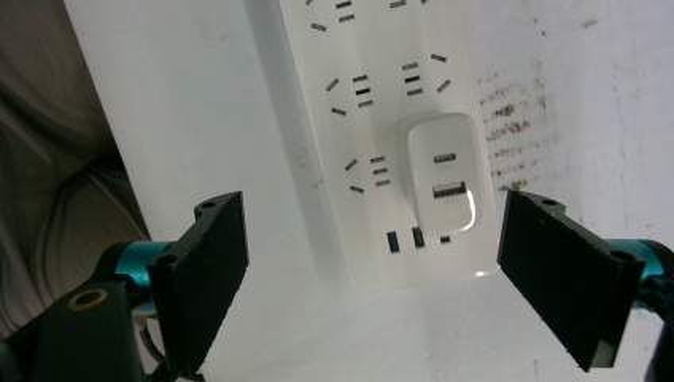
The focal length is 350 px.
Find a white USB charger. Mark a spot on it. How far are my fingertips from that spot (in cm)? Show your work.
Where the fingertips would meet: at (363, 210), depth ≈ 11.2 cm
White USB charger: at (441, 171), depth ≈ 17.3 cm
Forward = object depth - fingertip depth = 17.3 - 11.2 = 6.1 cm
Right of the fingertips ≈ 4.4 cm
Down from the fingertips ≈ -1.6 cm
Distance = √(forward² + right² + down²) = √(6.1² + 4.4² + (-1.6)²) = 7.7 cm
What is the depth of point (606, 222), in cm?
20.7
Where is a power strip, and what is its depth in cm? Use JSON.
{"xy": [382, 120], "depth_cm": 17.8}
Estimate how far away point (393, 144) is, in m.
0.180
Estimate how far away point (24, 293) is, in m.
0.372
